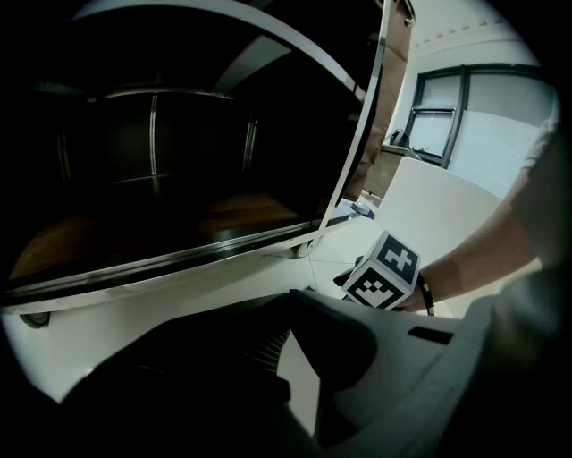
Okay, the point at (x=355, y=230) versus the point at (x=261, y=258): which one's closer to the camera? The point at (x=261, y=258)
Give the depth of the point at (x=345, y=161) relative to the camera. In centimetres, please. 21.3 cm
Camera distance of the point at (x=225, y=277) in centimetres? 32.7 cm
What distance separates the point at (x=406, y=278) from the camera in centimetres? 11.3 cm
